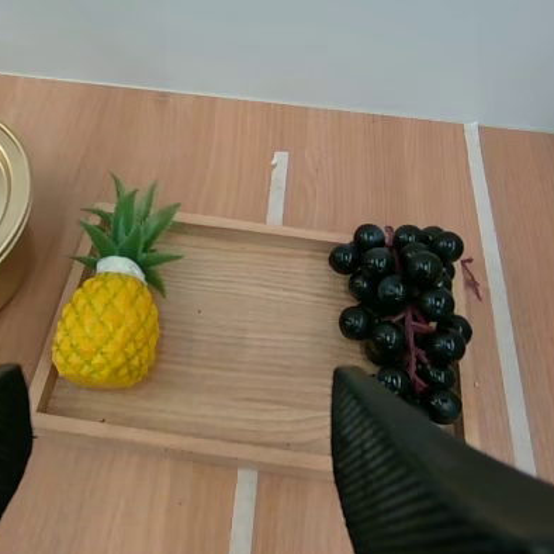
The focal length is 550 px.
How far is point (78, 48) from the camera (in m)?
0.47
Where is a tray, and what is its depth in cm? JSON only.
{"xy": [235, 391], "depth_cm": 33.7}
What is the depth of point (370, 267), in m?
0.34
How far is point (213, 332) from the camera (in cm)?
35.8
